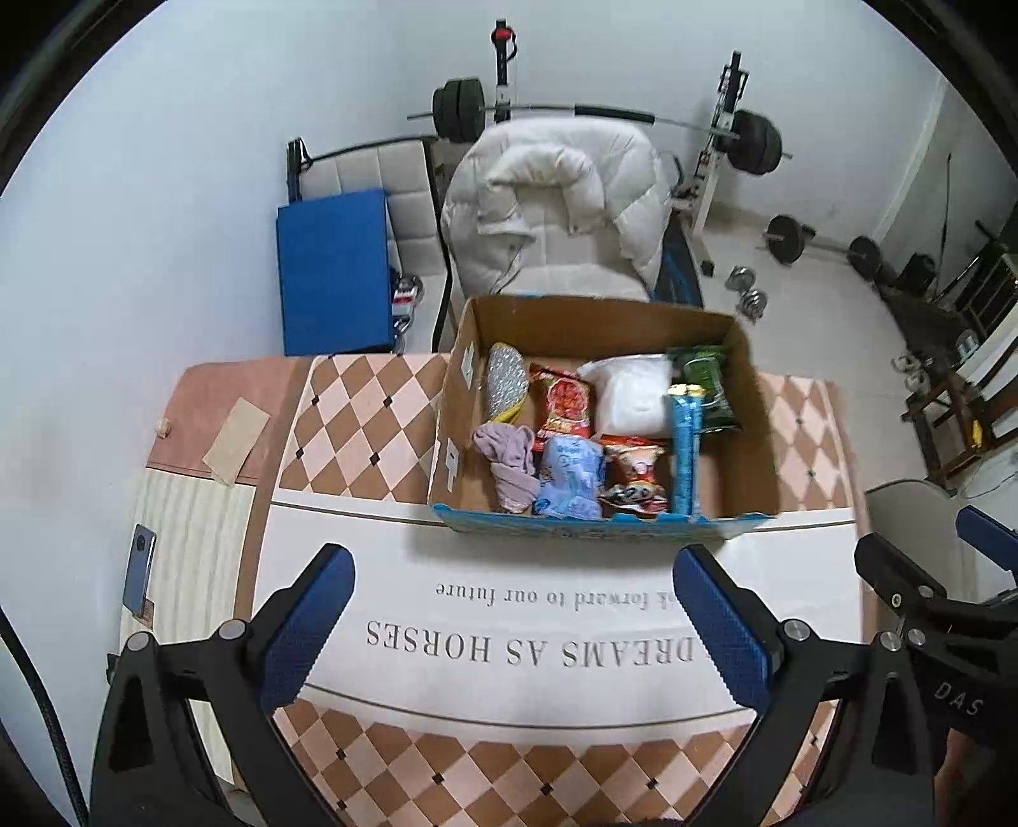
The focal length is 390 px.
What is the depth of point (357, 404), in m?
0.541
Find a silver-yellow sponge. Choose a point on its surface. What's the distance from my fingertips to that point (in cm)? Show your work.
Where the fingertips would meet: at (510, 532), depth: about 13.1 cm
Silver-yellow sponge: at (506, 385), depth: about 48.4 cm
Ahead = object depth - fingertip depth = 48.4 - 13.1 = 35.3 cm
Right of the fingertips: about -0.5 cm
Down from the fingertips: about -9.0 cm
Total distance = sqrt(ahead^2 + right^2 + down^2) = sqrt(35.3^2 + (-0.5)^2 + (-9.0)^2) = 36.4 cm
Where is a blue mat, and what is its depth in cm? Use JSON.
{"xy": [334, 271], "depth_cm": 90.1}
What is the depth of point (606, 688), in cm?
36.0
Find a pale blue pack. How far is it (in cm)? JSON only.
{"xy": [573, 481], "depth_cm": 41.5}
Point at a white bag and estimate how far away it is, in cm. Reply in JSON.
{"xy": [630, 395], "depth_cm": 44.7}
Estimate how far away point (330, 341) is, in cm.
94.9
